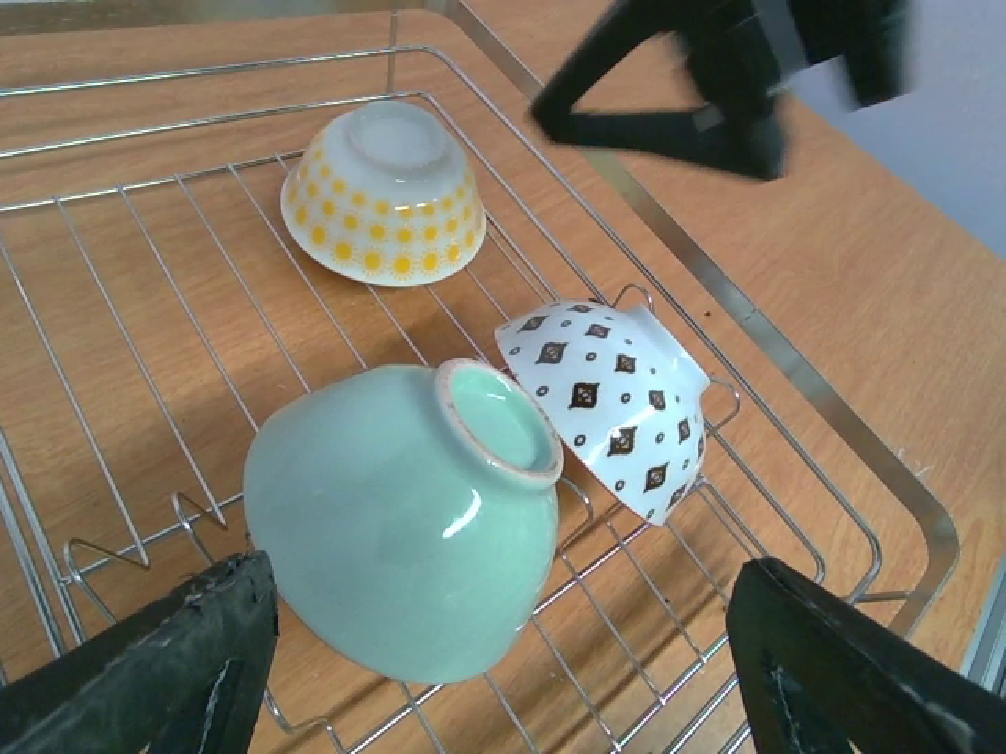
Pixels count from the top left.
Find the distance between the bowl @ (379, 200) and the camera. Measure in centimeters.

32.1

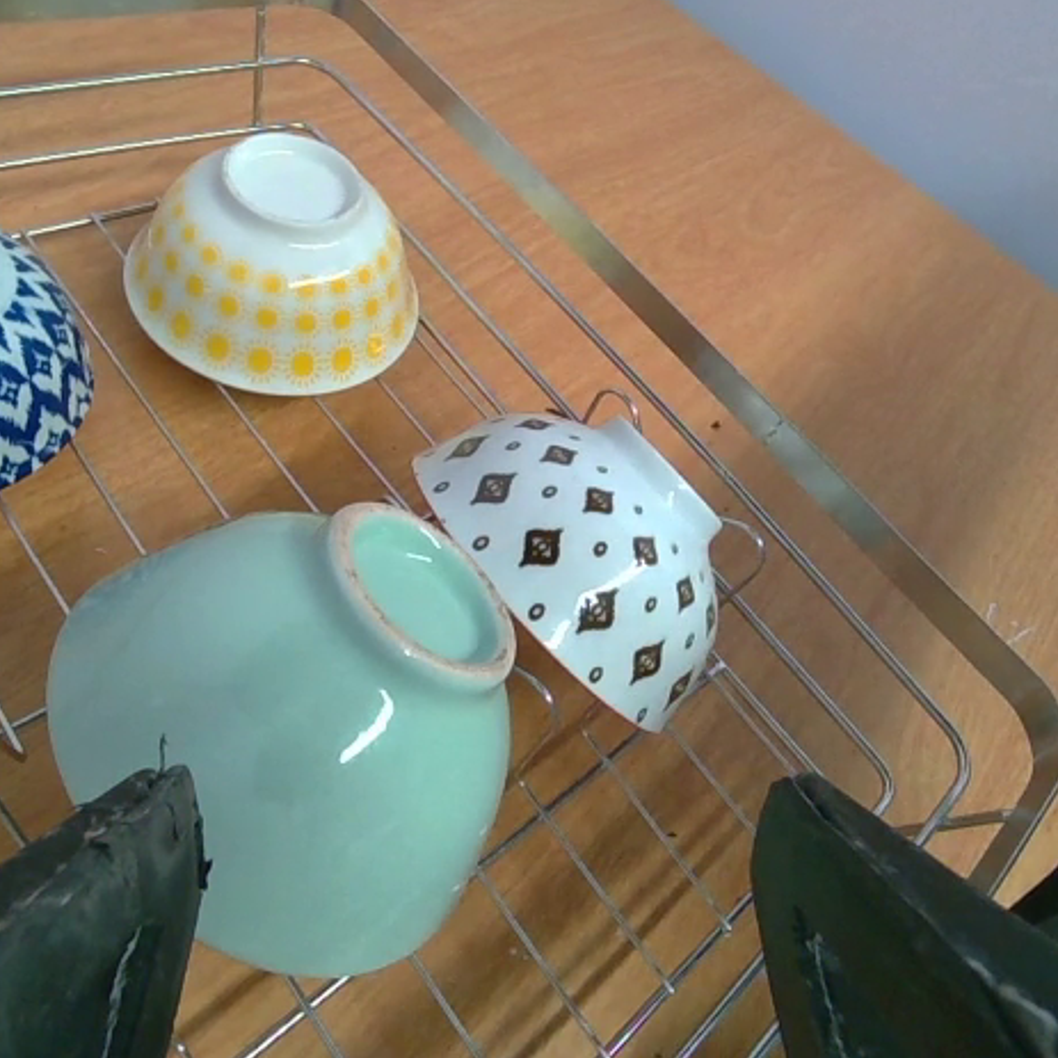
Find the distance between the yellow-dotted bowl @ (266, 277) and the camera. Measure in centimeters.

32.6

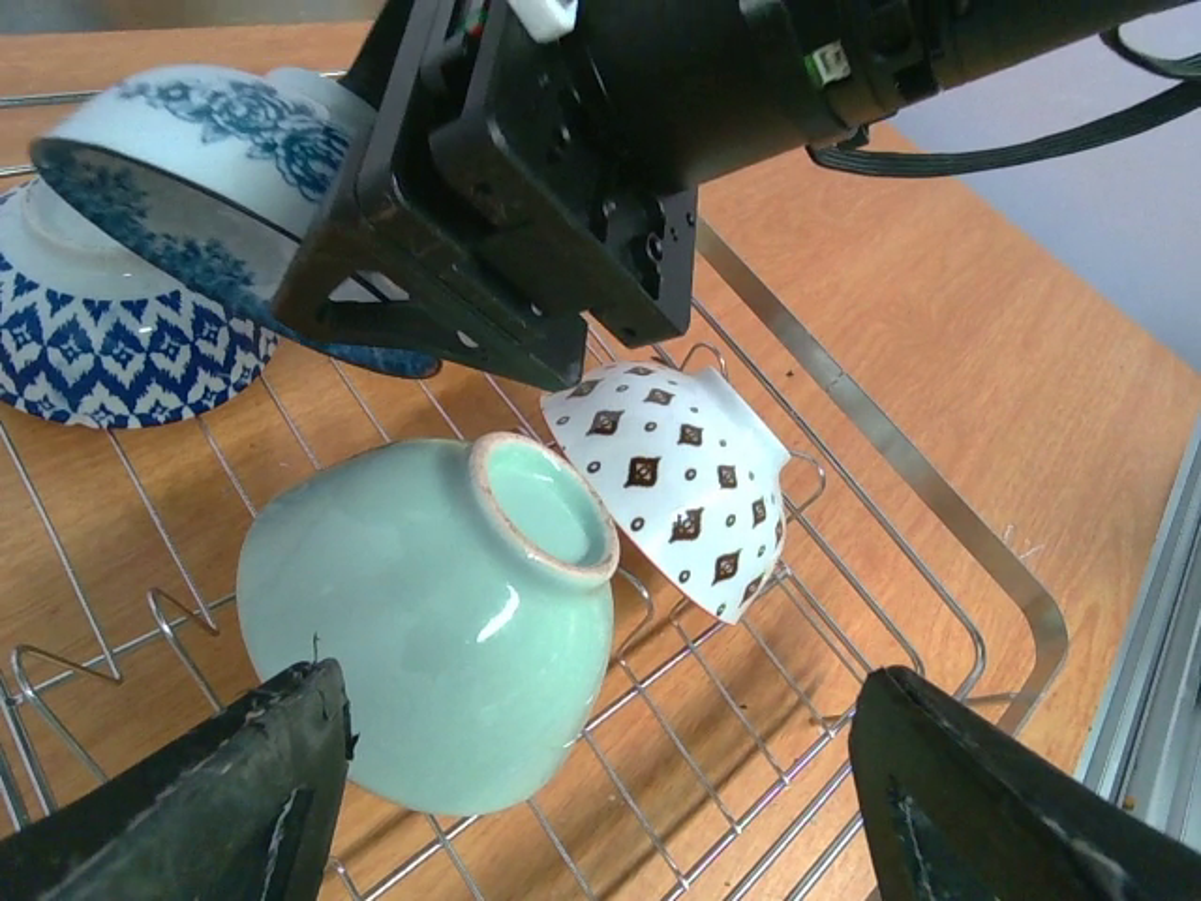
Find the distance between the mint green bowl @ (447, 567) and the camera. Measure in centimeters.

18.3

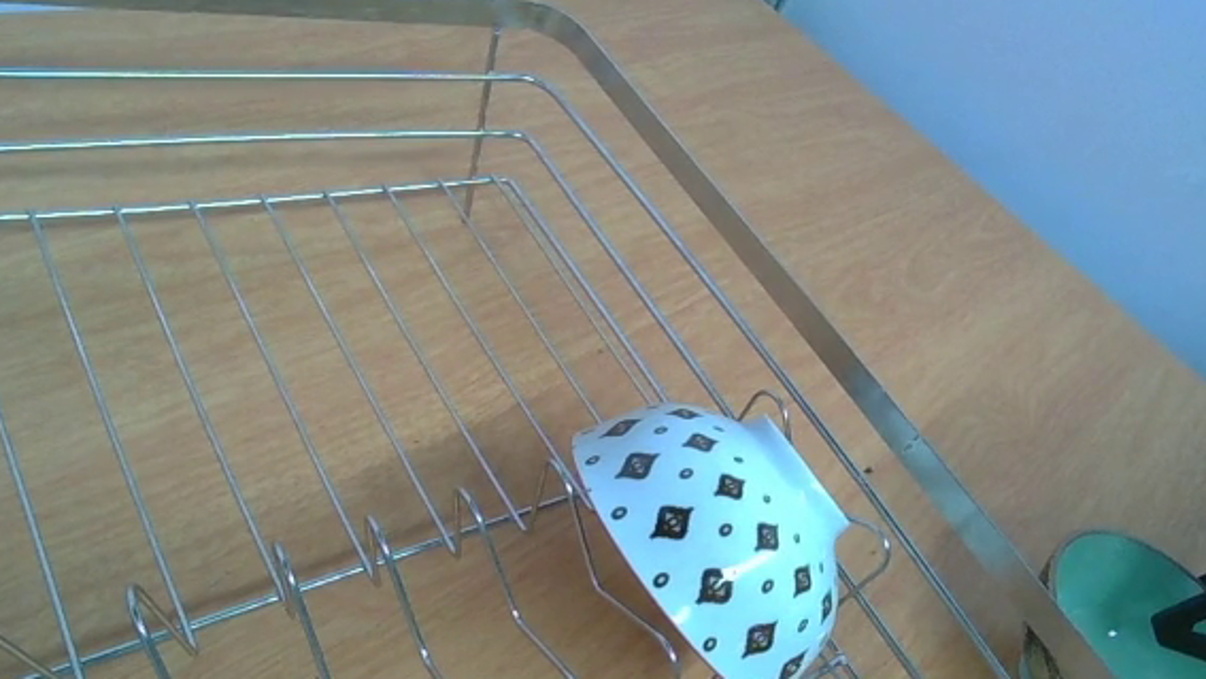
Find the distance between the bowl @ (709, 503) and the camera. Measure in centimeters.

24.8

